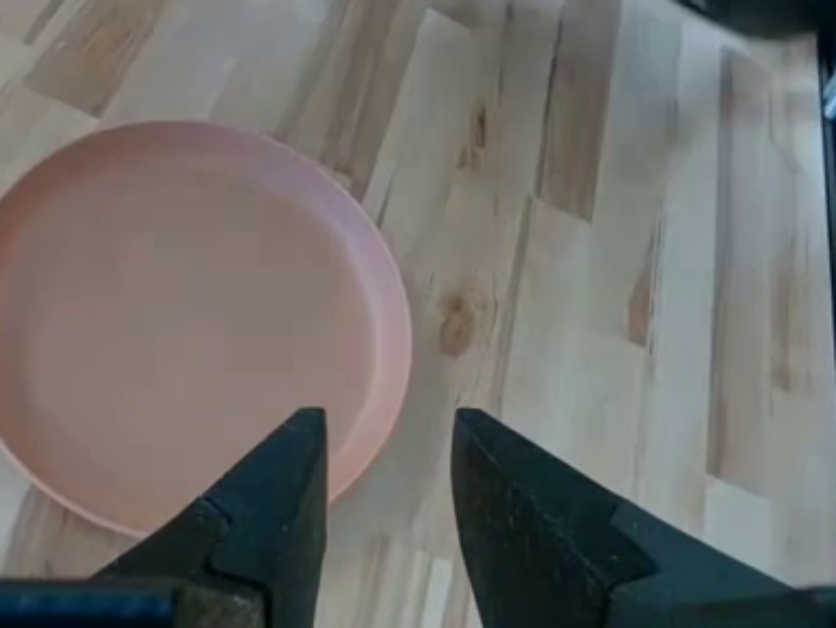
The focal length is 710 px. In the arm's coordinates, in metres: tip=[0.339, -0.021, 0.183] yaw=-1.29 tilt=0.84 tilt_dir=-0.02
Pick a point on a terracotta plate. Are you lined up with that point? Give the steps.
Terracotta plate: at (185, 299)
Going straight down, the gripper lands at: (203, 572)
Gap right in the picture ≈ -0.018 m
Gap up in the picture ≈ 0.114 m
Picture right, in the arm's axes = (cos(yaw), sin(yaw)) = (cos(-1.29), sin(-1.29)) = (0.277, -0.961)
Picture up, in the arm's axes = (-sin(yaw), cos(yaw)) = (0.961, 0.277)
Move = gap right · picture right + gap up · picture up = -0.018 · (0.277, -0.961) + 0.114 · (0.961, 0.277) = (0.105, 0.049) m
Target = tip + move = (0.339, -0.021) + (0.105, 0.049) = (0.444, 0.028) m
Distance to move = √(0.105² + 0.049²) = 0.116 m
Lined up (within 0.02 m)? 0.116 ≥ 0.02, so no
